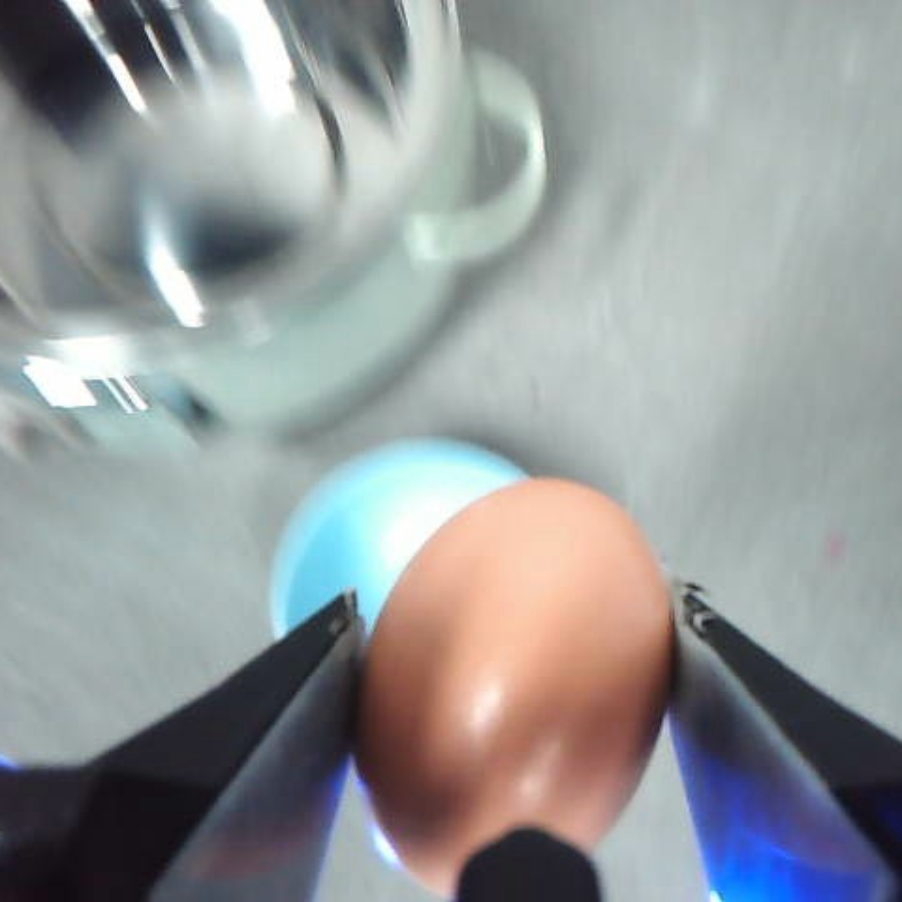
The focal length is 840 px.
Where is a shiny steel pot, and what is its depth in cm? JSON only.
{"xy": [188, 215], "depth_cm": 39.5}
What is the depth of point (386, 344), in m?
0.349
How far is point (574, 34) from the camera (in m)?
0.446
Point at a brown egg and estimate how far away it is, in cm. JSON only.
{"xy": [519, 675], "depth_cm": 10.4}
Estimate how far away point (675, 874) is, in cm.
37.3
